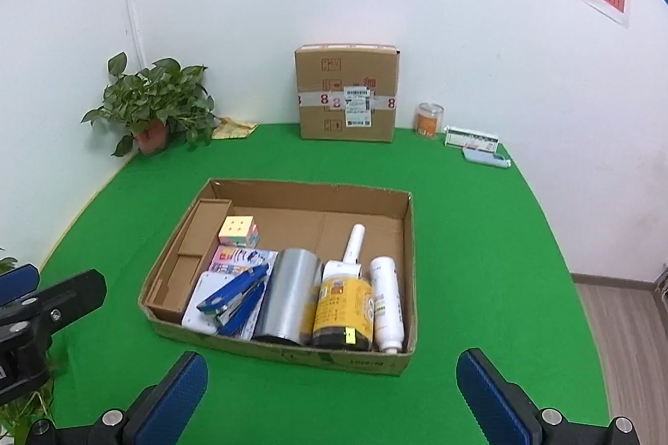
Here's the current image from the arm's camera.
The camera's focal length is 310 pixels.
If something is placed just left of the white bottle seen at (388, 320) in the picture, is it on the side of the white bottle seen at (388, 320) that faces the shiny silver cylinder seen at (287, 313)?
yes
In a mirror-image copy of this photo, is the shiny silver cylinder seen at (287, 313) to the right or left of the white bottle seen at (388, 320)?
right
